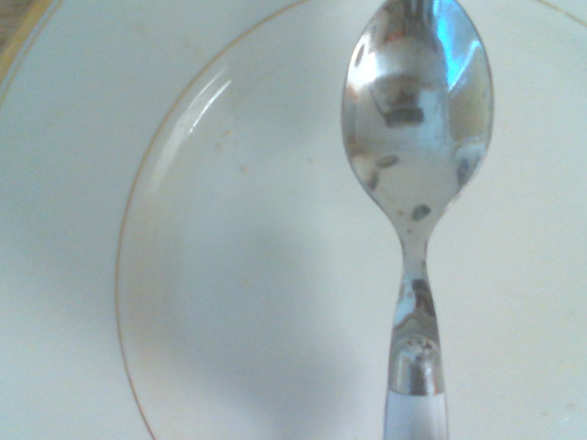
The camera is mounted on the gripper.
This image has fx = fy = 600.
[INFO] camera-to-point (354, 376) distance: 17.9 centimeters
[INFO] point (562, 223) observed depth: 17.8 centimeters
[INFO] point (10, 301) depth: 16.6 centimeters
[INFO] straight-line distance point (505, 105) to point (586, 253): 4.9 centimeters
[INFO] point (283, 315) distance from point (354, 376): 2.8 centimeters
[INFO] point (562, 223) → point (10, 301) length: 15.8 centimeters
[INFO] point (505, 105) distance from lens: 18.1 centimeters
